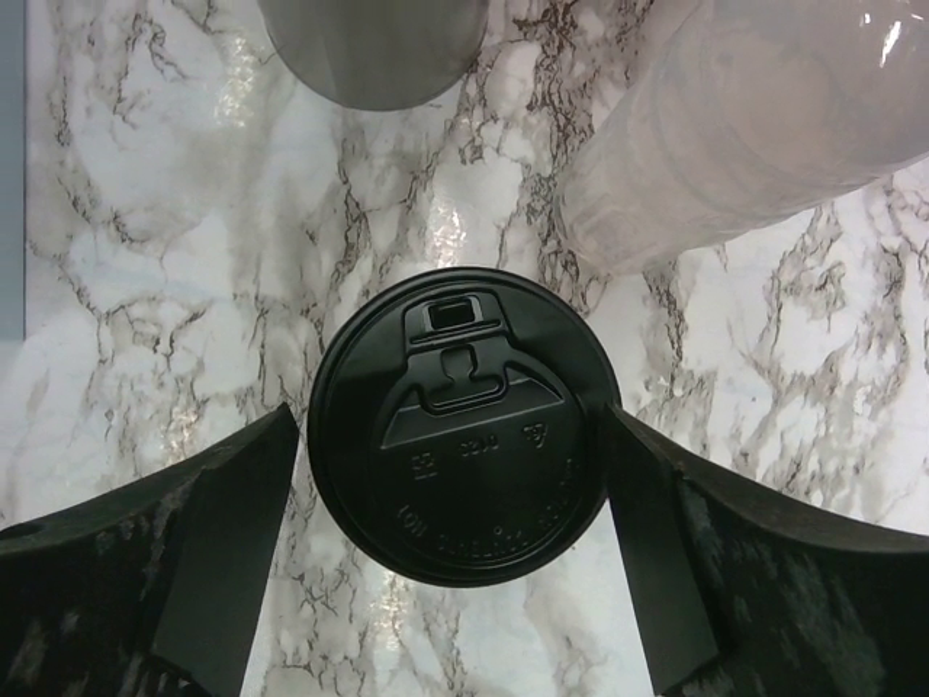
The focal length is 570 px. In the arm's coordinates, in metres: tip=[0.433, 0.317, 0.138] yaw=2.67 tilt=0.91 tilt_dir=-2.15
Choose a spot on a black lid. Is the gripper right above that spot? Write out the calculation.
Black lid: at (459, 392)
Where the gripper would land: (444, 426)
Error right in the image: about 0.004 m
Error up in the image: about 0.009 m
Image right, in the arm's axes = (cos(yaw), sin(yaw)) = (cos(2.67), sin(2.67)) = (-0.891, 0.454)
Image up, in the arm's axes = (-sin(yaw), cos(yaw)) = (-0.454, -0.891)
Move = error right * image right + error up * image up = 0.004 * (-0.891, 0.454) + 0.009 * (-0.454, -0.891) = (-0.008, -0.006) m
Target = tip + move = (0.433, 0.317) + (-0.008, -0.006) = (0.425, 0.311) m
Length of the move = sqrt((-0.008)^2 + (-0.006)^2) = 0.010 m
Lined up (within 0.02 m)? 0.010 < 0.02, so yes
